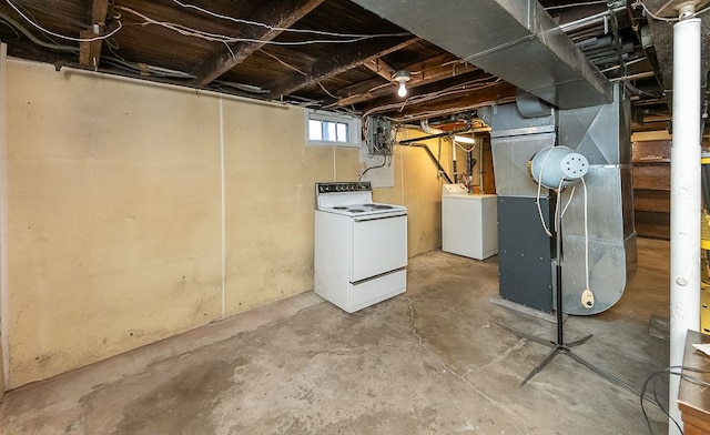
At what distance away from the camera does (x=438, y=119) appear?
3898 mm

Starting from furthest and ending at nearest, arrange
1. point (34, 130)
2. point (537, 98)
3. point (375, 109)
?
point (375, 109)
point (537, 98)
point (34, 130)

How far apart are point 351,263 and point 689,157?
7.36ft

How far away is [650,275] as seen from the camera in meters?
3.76

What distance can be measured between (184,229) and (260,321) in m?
1.04

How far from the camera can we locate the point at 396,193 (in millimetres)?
4395

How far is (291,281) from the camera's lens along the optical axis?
324cm

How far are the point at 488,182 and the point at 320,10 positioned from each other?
5359 millimetres

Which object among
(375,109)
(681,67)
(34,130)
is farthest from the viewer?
(375,109)

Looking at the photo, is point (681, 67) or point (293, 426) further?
point (293, 426)

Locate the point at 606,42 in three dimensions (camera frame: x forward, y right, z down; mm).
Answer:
(1778, 1483, -1032)

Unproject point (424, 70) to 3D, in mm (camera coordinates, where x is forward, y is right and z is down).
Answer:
(2332, 537, -1138)

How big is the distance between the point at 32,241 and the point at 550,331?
3.77m

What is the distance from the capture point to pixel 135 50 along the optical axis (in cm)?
205

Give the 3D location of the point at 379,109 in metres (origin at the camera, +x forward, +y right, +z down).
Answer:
(3.32, 0.27, -1.19)

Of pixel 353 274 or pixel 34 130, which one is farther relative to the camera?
pixel 353 274

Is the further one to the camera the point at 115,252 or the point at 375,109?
the point at 375,109

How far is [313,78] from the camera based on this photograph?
2355 millimetres

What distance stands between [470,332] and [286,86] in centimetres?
260

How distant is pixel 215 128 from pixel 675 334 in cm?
311

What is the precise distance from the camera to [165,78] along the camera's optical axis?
2357mm

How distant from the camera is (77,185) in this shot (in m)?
2.06

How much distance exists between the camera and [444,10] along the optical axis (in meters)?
1.05
